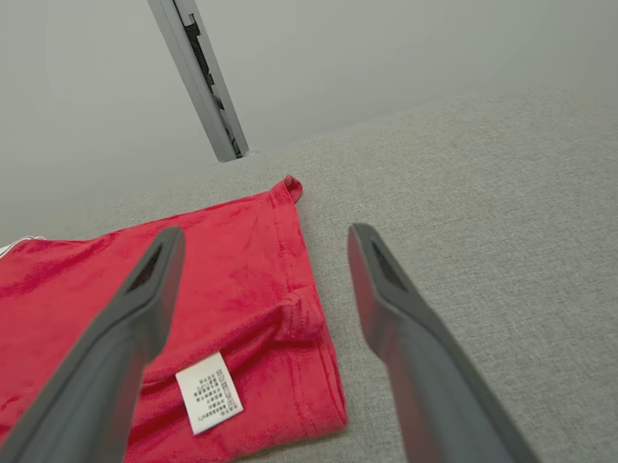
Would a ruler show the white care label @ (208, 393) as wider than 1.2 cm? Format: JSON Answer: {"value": true}
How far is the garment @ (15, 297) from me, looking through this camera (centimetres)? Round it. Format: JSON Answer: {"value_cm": 34}
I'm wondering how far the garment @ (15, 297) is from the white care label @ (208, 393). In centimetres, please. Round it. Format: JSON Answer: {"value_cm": 23}
